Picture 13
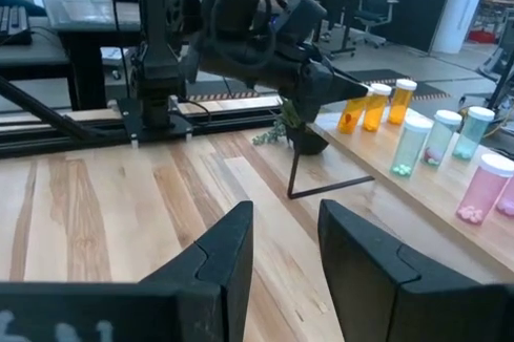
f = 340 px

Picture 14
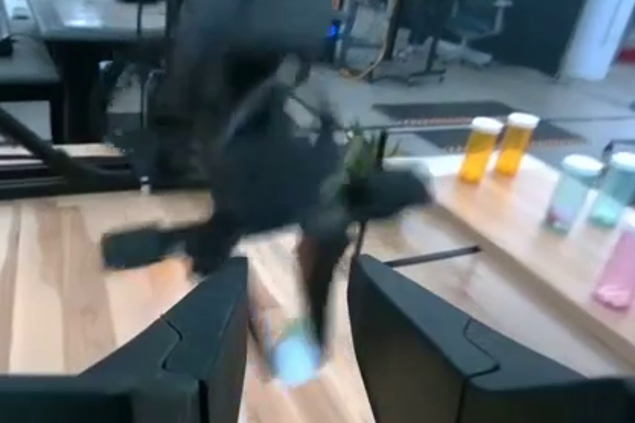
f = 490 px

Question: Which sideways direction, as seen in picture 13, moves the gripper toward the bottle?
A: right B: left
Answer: A

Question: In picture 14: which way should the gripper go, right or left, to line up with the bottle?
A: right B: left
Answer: A

